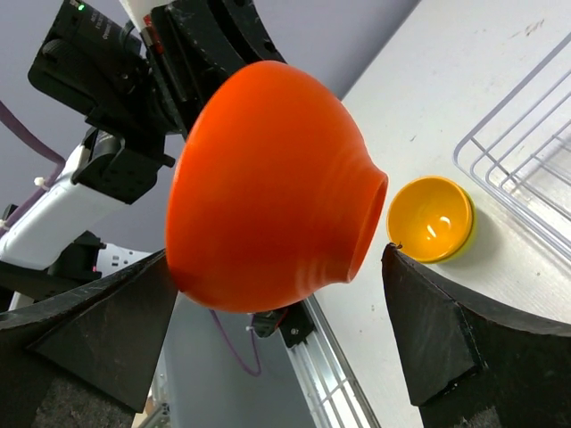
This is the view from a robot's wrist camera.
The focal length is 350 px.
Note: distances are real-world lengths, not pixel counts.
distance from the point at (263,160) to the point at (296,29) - 65.1 cm
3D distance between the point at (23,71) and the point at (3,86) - 4.8 cm
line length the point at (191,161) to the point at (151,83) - 18.5 cm
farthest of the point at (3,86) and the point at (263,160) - the point at (3,86)
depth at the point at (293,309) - 64.2 cm
